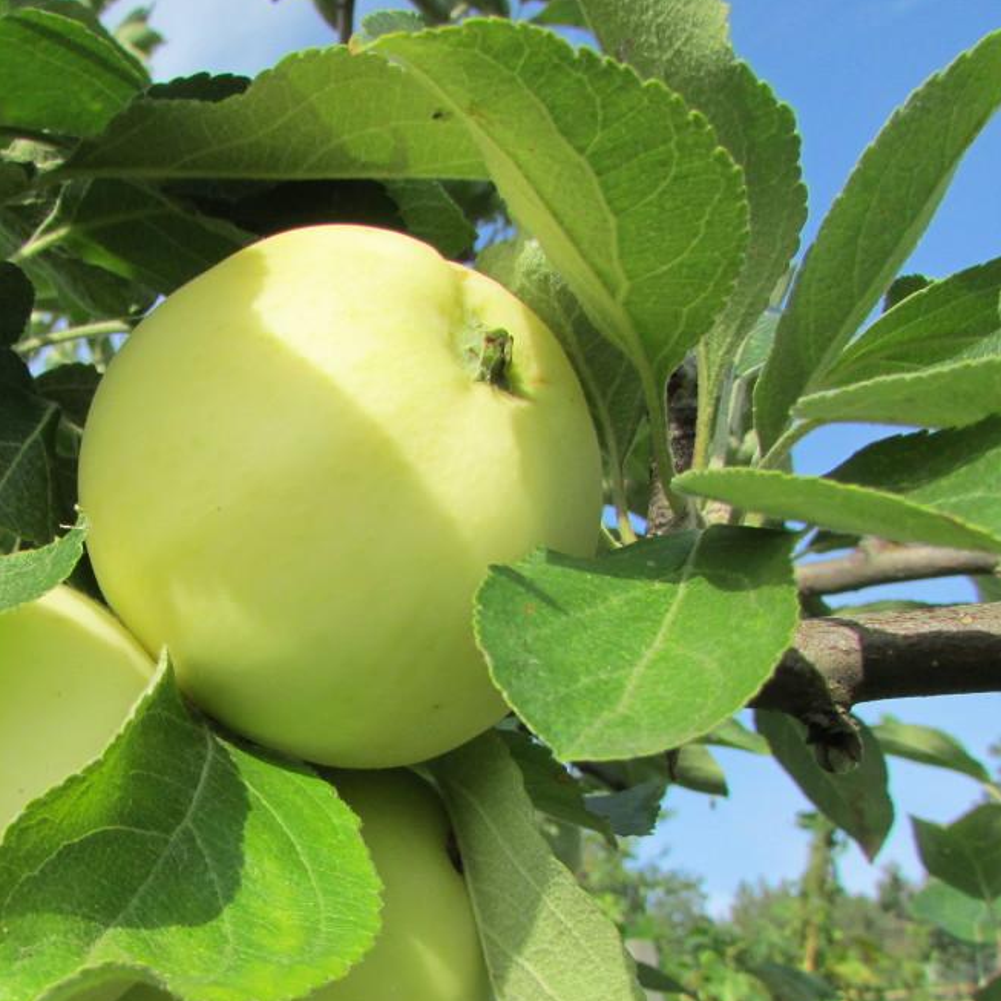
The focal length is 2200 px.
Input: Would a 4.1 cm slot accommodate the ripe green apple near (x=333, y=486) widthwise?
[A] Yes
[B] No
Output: [B] No
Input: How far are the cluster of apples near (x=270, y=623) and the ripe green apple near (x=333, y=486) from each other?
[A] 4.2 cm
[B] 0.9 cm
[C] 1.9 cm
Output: [C] 1.9 cm
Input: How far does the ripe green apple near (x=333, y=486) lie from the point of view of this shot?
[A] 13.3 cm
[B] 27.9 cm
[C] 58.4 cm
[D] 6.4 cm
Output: [B] 27.9 cm
